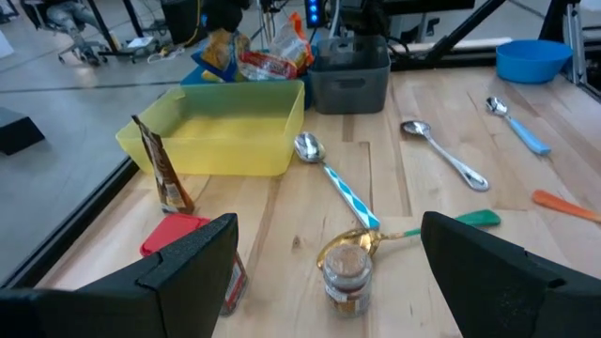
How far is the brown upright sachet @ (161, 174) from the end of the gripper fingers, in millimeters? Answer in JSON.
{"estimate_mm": 294}

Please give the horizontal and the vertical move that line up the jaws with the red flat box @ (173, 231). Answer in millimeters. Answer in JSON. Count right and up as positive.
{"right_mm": -120, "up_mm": -78}

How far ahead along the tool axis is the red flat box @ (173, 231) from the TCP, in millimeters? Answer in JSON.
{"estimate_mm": 125}

